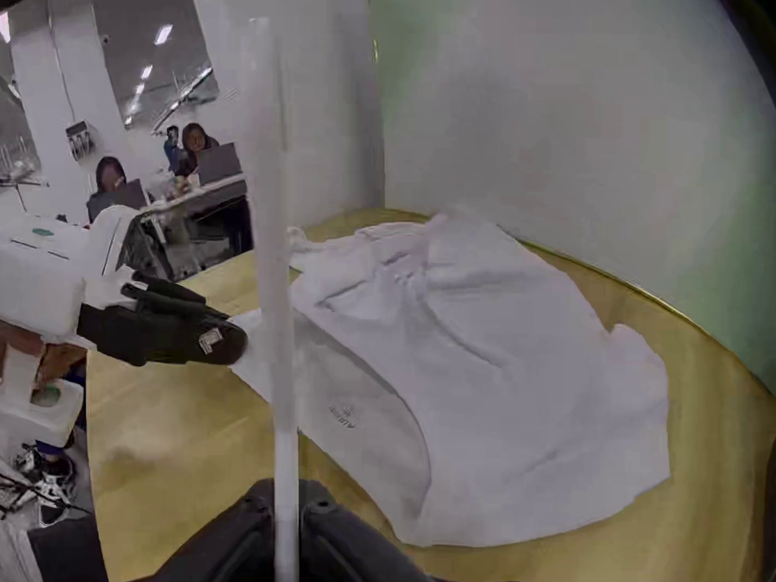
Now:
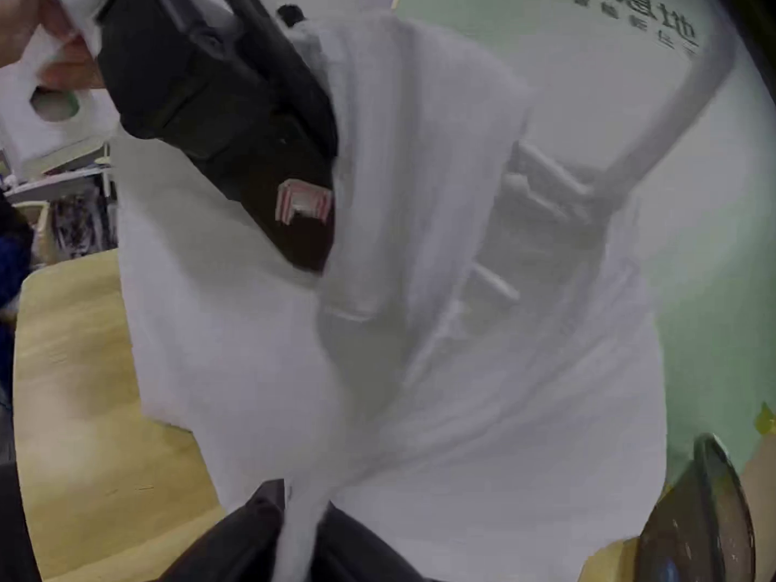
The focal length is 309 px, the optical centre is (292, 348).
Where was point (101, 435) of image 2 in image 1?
[178, 476]
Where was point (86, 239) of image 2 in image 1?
hidden
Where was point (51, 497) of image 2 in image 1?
[131, 547]
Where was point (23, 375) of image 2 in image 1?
[97, 428]
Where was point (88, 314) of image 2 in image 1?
hidden
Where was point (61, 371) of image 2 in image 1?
[133, 418]
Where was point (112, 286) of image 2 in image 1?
hidden
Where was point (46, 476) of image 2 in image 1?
[125, 526]
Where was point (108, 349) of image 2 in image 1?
[178, 387]
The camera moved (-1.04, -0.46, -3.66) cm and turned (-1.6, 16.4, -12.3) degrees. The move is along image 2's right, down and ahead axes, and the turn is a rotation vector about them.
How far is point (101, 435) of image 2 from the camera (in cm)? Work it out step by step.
Match in image 1: (178, 476)
Lens distortion: too large to triangulate
Estimated depth ≈ 24.5 cm
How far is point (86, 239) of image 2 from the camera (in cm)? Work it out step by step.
Match in image 1: hidden, so can't triangulate
Estimated depth ≈ 158.7 cm
